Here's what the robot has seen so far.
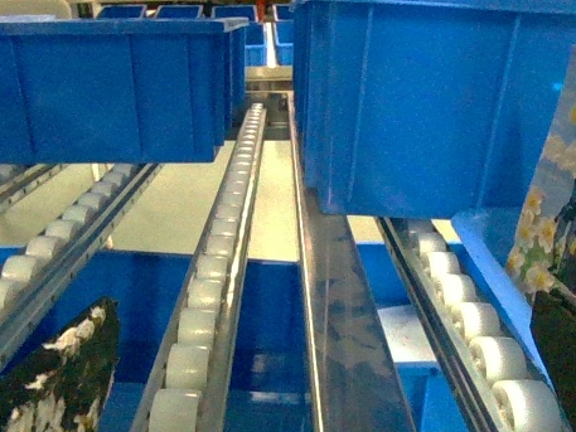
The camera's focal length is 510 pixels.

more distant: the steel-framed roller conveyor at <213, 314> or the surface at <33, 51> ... the surface at <33, 51>
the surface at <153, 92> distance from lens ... 591 mm
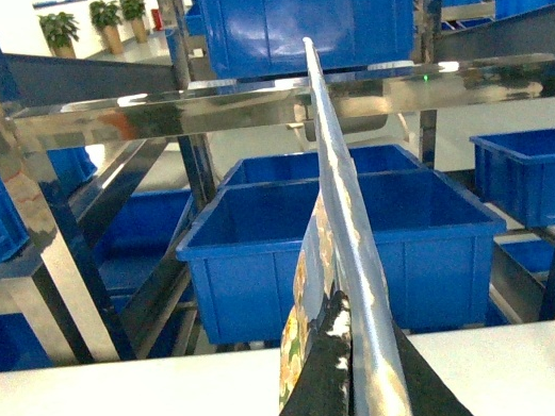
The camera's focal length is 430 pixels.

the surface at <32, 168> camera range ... 493 mm
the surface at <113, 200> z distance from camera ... 808 mm
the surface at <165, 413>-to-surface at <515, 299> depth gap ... 165 mm
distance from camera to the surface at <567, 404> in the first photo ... 93 mm
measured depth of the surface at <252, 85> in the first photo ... 1135 mm
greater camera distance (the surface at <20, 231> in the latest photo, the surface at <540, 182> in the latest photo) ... the surface at <540, 182> in the latest photo
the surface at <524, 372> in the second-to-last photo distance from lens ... 274 mm
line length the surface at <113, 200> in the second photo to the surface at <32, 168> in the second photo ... 318 mm
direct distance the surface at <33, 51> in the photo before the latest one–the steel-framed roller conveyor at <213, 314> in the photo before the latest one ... 420 mm
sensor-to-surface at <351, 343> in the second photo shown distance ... 77 mm
